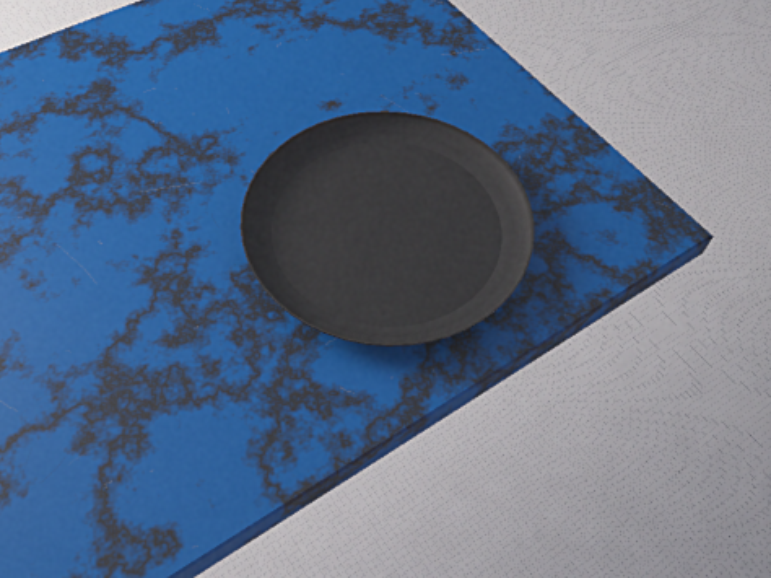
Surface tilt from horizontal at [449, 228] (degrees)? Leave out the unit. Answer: 0
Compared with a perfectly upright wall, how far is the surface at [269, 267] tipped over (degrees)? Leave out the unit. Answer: 69
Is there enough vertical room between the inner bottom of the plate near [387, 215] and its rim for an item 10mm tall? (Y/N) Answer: Y.
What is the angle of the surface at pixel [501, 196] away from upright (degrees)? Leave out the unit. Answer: 70
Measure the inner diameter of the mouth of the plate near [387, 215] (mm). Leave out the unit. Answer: 250
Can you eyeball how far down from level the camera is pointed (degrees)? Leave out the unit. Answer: 57
